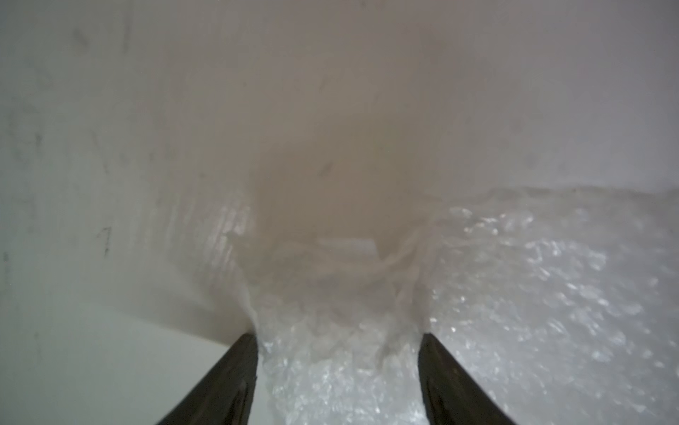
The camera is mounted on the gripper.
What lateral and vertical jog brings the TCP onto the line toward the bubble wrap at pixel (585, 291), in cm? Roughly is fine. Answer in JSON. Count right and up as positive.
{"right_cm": 9, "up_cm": 2}
